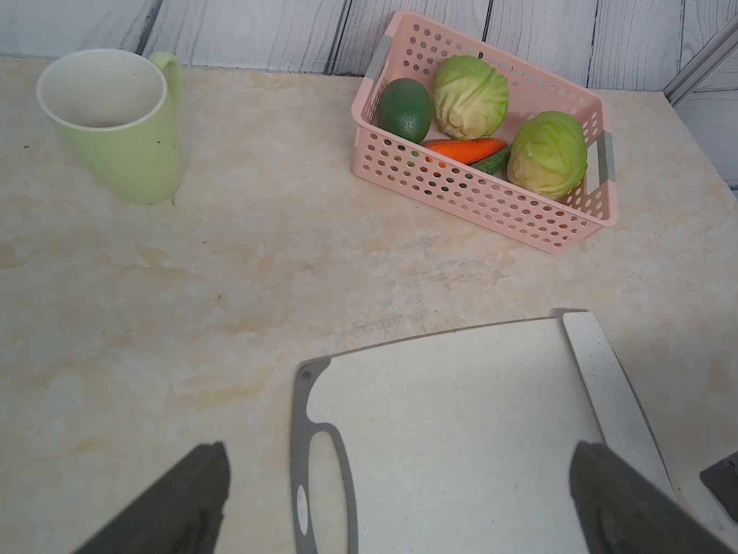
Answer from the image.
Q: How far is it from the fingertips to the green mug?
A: 292 mm.
